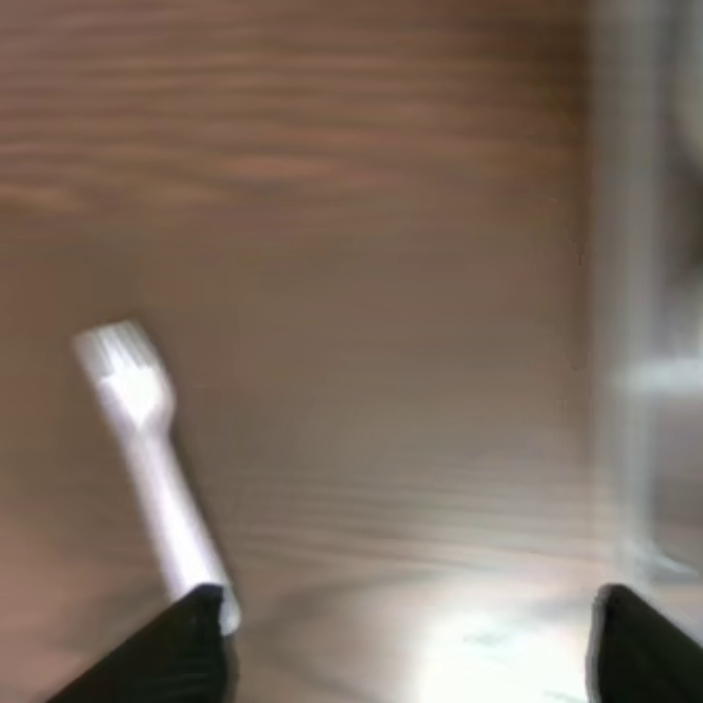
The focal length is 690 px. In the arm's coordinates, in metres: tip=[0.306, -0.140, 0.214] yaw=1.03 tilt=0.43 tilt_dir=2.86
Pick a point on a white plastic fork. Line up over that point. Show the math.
White plastic fork: pixel (116, 356)
Spot straight below the gripper: (452, 433)
Offset right in the image ≈ -0.165 m
Offset up in the image ≈ 0.034 m
Image right, in the arm's axes = (cos(yaw), sin(yaw)) = (cos(1.03), sin(1.03)) = (0.515, 0.857)
Image up, in the arm's axes = (-sin(yaw), cos(yaw)) = (-0.857, 0.515)
Move = offset right · image right + offset up · image up = -0.165 · (0.515, 0.857) + 0.034 · (-0.857, 0.515) = (-0.114, -0.124) m
New position = tip + move = (0.306, -0.140) + (-0.114, -0.124) = (0.192, -0.264) m
Distance to move = √((-0.114)² + (-0.124)²) = 0.168 m
Lined up before the move (within 0.02 m)? 0.168 ≥ 0.02, so no
